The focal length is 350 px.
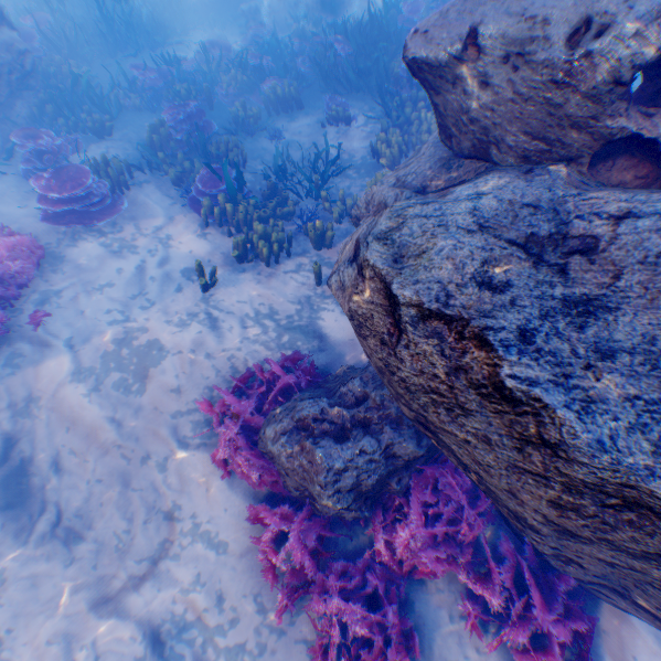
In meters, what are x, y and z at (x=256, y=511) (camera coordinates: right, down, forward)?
(-1.00, 2.47, 4.84)

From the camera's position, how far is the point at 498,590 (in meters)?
4.06

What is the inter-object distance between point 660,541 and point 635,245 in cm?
220

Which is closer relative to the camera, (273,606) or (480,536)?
(480,536)

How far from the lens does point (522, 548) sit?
14.8ft

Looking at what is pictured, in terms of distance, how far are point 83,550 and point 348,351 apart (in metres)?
4.73

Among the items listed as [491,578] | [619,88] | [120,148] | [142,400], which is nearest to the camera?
[619,88]

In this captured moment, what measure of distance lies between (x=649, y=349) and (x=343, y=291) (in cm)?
267

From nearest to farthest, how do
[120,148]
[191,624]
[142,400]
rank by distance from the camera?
[191,624]
[142,400]
[120,148]

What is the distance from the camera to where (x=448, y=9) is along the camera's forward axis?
151 inches

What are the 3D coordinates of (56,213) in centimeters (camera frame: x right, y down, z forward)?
(-582, -249, 767)

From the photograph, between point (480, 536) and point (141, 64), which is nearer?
point (480, 536)

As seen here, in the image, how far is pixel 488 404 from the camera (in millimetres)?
2661

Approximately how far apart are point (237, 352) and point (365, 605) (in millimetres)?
4144

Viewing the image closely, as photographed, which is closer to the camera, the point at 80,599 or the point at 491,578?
the point at 491,578

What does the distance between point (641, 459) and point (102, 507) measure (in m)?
6.28

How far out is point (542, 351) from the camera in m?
2.51

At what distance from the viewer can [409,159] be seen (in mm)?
5115

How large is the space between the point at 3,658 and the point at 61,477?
203cm

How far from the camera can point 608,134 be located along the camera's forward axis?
10.3ft

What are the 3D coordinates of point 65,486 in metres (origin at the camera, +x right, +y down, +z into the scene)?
(-3.88, 2.29, 5.28)

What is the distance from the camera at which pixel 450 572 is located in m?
4.48

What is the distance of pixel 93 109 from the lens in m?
10.9
